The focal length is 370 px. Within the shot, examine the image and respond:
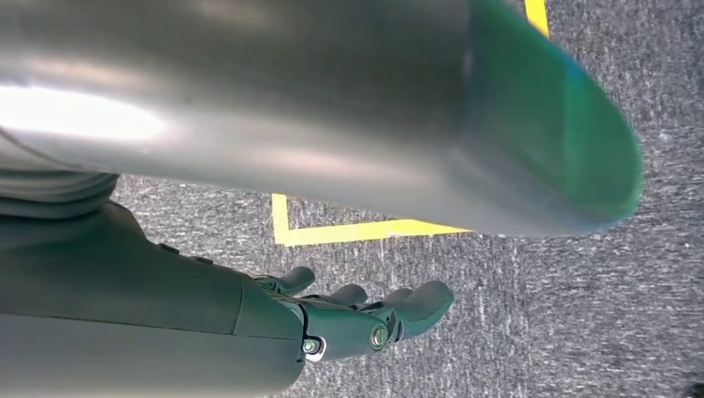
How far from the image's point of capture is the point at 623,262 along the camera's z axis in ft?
2.16

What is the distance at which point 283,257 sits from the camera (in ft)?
2.77

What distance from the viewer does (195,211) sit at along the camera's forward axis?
91.5 cm

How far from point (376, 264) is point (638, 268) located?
18.74 inches

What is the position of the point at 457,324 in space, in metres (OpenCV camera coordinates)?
(0.207, 0.247, 0.722)

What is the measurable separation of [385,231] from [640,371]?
1.681 feet

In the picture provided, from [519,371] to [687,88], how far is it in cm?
60.5

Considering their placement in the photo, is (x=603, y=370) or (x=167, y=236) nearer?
(x=603, y=370)

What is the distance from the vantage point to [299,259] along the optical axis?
2.730ft

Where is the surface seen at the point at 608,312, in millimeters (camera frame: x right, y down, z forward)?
(460, 205, 660)

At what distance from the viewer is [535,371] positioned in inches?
26.80

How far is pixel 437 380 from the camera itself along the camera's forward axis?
2.363 ft

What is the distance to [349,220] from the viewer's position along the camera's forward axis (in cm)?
81.2

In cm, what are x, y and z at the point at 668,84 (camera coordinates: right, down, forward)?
(58.6, -21.1, 68.0)

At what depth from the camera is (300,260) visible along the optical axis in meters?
0.83

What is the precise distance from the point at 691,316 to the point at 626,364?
13.5cm

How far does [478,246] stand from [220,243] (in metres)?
0.58

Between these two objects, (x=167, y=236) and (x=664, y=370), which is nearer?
(x=664, y=370)

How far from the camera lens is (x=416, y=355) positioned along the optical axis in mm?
734

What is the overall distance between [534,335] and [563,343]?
1.97 inches
